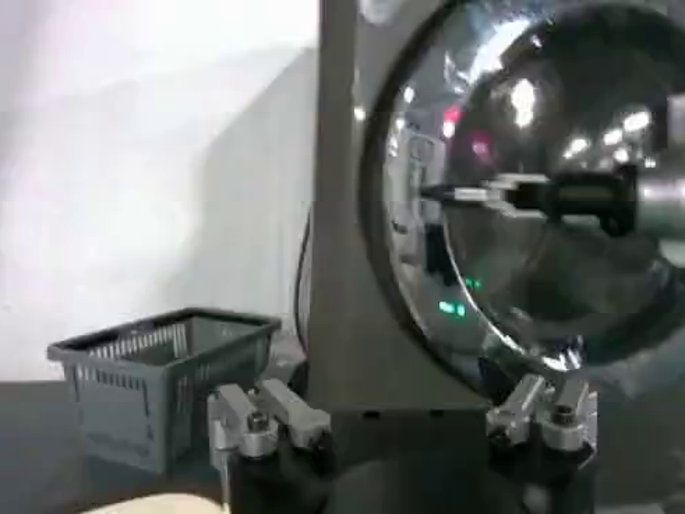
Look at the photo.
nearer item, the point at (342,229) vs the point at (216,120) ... point at (342,229)
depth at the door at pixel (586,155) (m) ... 0.597
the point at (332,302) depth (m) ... 0.579
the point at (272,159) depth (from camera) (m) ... 1.292
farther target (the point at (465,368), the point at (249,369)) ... point at (249,369)
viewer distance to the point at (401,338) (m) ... 0.585
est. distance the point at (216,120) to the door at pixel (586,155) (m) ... 0.983
